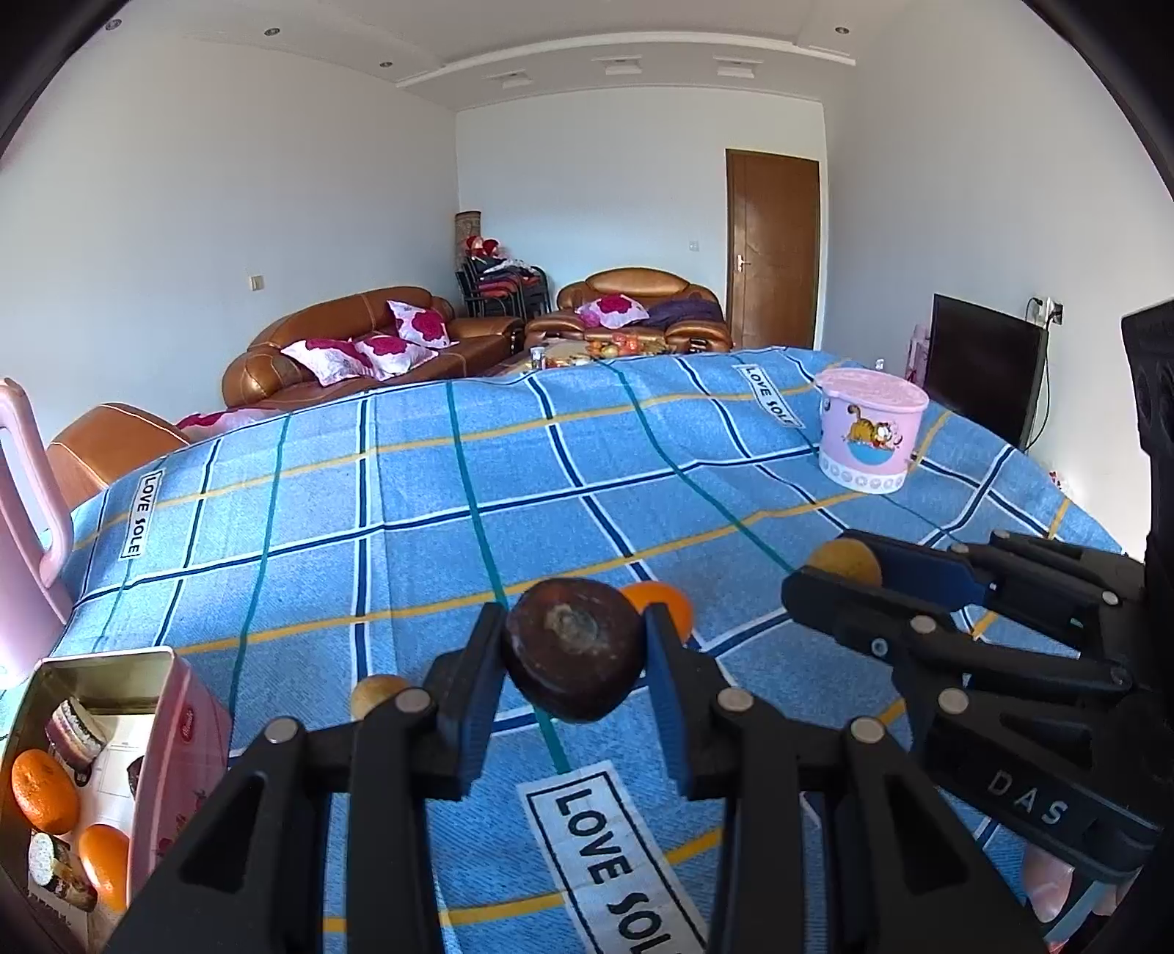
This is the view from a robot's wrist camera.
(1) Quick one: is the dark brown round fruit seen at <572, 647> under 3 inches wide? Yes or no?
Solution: yes
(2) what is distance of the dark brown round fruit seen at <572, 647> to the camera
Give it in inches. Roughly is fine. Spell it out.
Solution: four inches
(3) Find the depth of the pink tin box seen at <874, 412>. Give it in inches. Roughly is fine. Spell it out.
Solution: eleven inches
